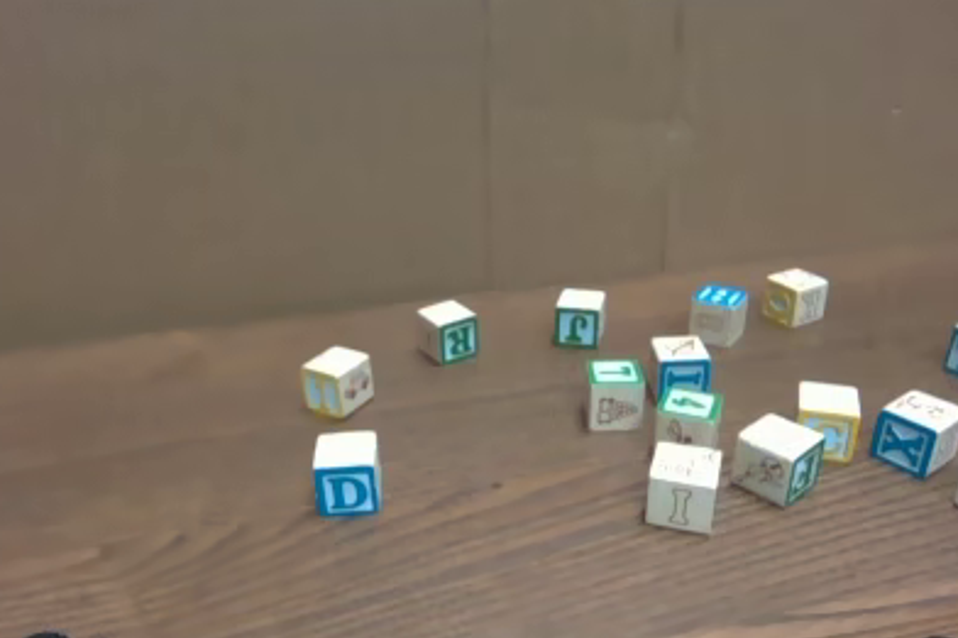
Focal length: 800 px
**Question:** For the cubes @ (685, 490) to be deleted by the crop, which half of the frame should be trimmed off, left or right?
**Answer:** right

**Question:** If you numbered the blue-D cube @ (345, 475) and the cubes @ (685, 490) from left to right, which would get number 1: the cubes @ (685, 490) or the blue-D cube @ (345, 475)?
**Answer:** the blue-D cube

